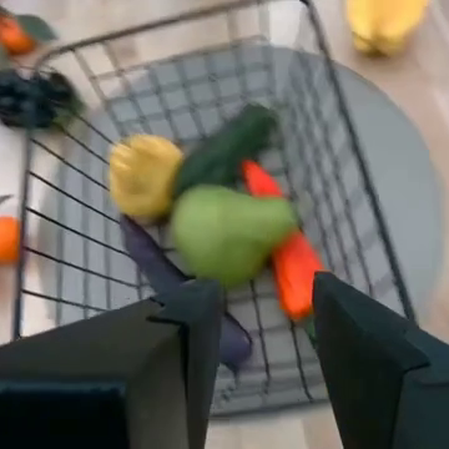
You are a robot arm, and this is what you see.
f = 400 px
What should the robot do to move the purple eggplant at pixel 165,276 to where the orange carrot at pixel 296,260 is? Give the distances along the camera's left/right, up/down and forward/back. 10.3 cm right, 1.6 cm up, 2.5 cm back.
For a robot that picked up the cucumber at pixel 237,142, which way would it carry it to reach the purple eggplant at pixel 165,276, left or right in the frame? Left.
Given the location of the purple eggplant at pixel 165,276, what camera-frame translation (left/right, up/down, forward/back) would bring the green pear at pixel 232,226 to it? 5.4 cm left, 4.2 cm down, 4.6 cm forward.
